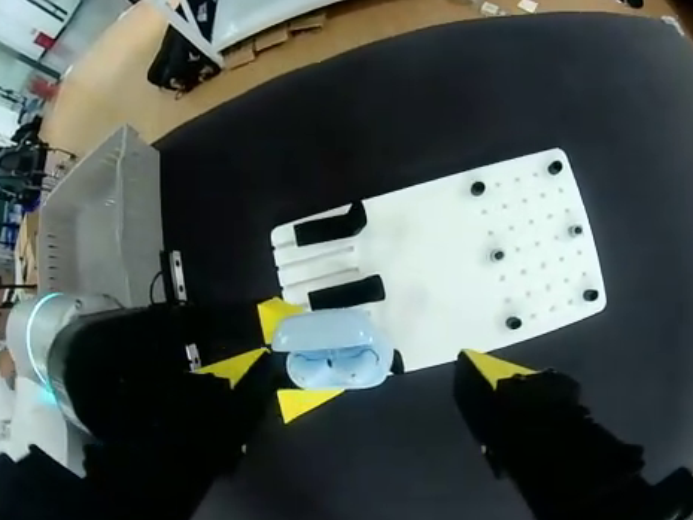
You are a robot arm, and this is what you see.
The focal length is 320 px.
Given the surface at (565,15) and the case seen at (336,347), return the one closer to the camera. the case seen at (336,347)
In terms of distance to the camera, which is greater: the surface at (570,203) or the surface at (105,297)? the surface at (105,297)
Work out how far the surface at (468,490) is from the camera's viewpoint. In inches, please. around 9.6 inches
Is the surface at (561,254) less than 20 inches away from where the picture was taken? yes
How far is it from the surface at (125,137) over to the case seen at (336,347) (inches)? around 14.6 inches
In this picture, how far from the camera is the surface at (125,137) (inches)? around 11.7 inches
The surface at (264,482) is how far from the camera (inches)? around 12.0 inches
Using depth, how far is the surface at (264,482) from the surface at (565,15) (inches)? around 27.3 inches
